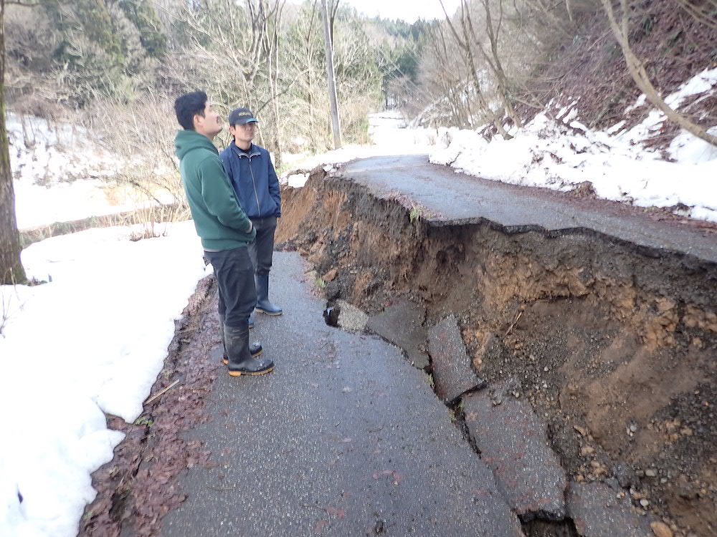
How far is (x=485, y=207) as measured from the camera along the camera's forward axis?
165 inches

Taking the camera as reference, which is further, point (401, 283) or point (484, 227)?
point (401, 283)

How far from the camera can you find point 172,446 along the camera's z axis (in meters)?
2.62

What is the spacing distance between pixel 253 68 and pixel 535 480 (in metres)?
15.2

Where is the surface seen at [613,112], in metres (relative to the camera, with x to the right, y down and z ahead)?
(4.78, -2.94, 6.94)

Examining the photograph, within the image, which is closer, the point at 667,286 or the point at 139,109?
the point at 667,286

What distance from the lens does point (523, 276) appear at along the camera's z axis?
10.9 ft

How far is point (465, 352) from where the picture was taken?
11.5 feet

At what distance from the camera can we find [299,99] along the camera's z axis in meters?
17.6

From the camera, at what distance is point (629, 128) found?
611 centimetres

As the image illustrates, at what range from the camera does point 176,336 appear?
4.02m

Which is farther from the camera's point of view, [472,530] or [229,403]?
[229,403]

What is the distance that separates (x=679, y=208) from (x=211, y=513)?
4.69m

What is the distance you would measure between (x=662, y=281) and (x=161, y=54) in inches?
1391

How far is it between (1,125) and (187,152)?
4.52 m

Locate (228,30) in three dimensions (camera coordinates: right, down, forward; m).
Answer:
(-5.23, -9.58, 14.86)

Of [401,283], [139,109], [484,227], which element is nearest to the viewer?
[484,227]

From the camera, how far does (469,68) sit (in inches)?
372

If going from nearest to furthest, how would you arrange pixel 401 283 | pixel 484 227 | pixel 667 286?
pixel 667 286
pixel 484 227
pixel 401 283

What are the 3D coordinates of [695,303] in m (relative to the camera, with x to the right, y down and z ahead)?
(2.10, 0.22, 2.31)

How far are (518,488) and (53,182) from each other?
28.4 m

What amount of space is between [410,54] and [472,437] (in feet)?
135

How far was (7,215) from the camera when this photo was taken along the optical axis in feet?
16.5
